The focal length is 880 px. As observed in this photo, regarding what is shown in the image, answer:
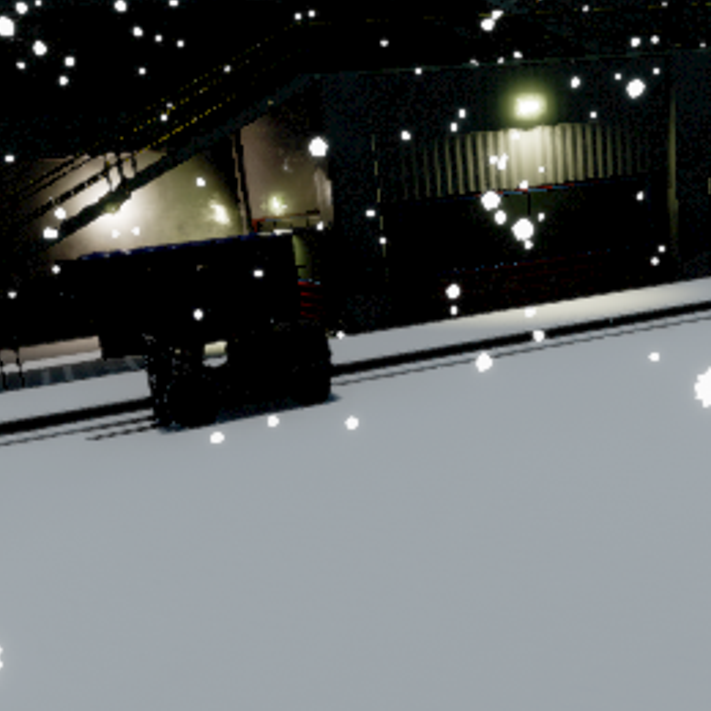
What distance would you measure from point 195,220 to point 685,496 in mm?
19237

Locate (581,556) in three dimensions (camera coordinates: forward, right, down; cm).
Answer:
(638, 167, 152)

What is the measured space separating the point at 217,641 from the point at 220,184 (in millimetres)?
20293

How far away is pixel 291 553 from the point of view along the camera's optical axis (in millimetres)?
7076

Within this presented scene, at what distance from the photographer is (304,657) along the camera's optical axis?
533cm

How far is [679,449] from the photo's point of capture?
867 centimetres

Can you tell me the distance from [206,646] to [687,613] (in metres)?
3.08

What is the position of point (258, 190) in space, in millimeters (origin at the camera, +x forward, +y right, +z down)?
(23611, -2589, -4253)

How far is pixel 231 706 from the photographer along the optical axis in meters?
4.85

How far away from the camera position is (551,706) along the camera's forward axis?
4512 millimetres

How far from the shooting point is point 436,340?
1560cm

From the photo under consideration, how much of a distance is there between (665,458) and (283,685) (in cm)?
496

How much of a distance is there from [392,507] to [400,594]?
6.20ft

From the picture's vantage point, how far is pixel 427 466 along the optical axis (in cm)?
907

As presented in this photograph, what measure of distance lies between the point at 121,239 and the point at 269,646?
65.3 ft

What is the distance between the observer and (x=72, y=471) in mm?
10481

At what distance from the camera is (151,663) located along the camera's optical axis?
5454 mm

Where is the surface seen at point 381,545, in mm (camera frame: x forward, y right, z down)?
(7035, 207, 1581)
